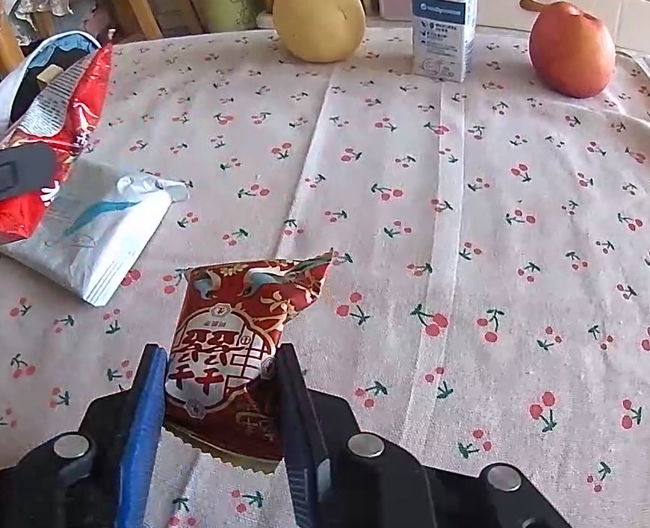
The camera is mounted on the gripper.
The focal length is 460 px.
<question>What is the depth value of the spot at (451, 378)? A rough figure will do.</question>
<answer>183 mm</answer>
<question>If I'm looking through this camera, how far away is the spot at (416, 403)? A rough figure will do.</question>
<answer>177 mm</answer>
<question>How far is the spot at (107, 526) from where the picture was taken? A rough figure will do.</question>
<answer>57 mm</answer>
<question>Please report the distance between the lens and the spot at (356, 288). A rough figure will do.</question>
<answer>215 mm</answer>
